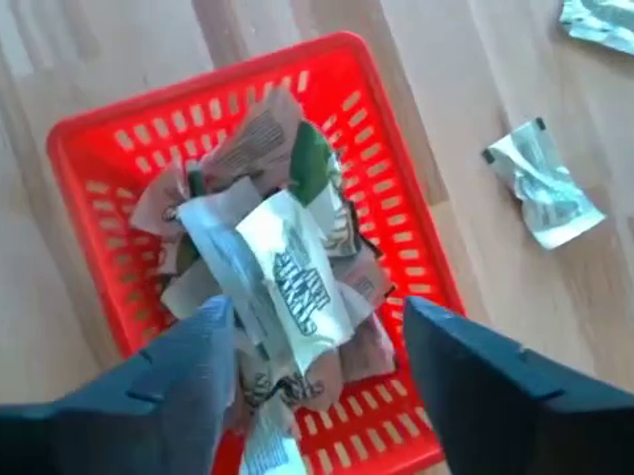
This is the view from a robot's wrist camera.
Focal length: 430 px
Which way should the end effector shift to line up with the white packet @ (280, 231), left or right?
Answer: left
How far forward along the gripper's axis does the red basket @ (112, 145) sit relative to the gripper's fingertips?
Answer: about 6.1 centimeters
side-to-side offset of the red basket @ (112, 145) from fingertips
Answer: 7.2 centimeters to the left
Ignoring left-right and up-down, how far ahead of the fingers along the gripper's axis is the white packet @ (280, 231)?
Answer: about 4.6 centimeters
